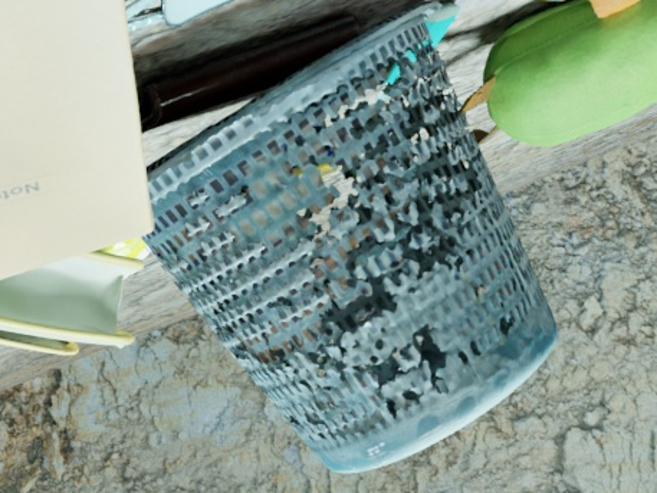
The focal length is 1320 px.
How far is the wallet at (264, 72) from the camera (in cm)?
74.1
